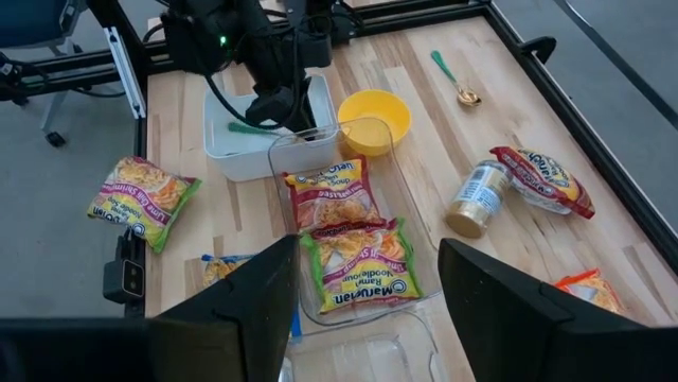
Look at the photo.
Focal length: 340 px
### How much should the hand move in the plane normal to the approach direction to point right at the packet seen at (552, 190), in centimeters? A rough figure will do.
28 cm right; 10 cm down

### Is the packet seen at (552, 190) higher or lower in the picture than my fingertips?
higher

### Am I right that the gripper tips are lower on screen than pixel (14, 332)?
no

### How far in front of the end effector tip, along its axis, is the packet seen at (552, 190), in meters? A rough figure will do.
0.34 m

